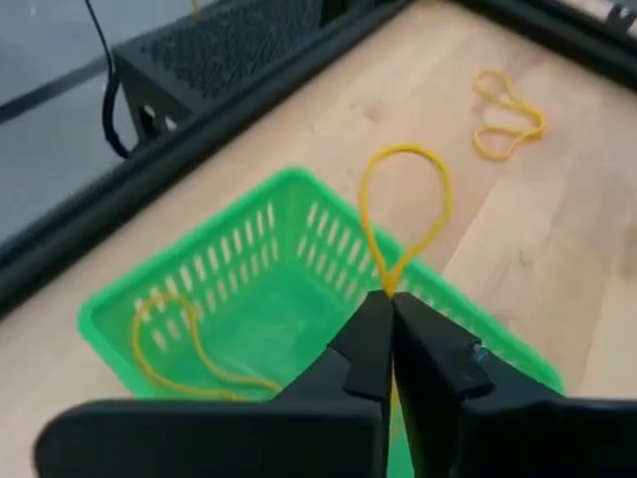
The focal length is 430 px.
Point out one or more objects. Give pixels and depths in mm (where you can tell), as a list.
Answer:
- green basket [255,280]: 225 mm
- yellow rubber band [406,199]

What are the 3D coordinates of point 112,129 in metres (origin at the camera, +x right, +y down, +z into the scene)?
(-0.539, -0.287, 1.167)

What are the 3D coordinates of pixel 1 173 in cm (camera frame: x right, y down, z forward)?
(-92.3, -19.2, 132.0)

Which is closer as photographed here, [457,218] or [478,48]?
[457,218]

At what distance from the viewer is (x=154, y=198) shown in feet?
0.829

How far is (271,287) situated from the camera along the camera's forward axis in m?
0.229

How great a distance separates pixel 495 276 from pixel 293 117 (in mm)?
176

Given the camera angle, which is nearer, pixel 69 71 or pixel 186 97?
pixel 186 97

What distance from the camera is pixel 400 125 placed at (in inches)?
12.67

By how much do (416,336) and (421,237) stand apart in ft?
0.634

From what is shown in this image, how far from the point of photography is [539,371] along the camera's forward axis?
0.163 meters

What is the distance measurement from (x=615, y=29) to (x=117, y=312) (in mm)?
527

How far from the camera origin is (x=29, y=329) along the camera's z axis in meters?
0.206

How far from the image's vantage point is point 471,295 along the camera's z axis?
246 mm

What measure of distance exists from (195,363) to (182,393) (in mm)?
14

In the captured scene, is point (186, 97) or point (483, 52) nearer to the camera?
point (483, 52)

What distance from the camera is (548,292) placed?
0.253m

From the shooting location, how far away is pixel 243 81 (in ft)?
0.976
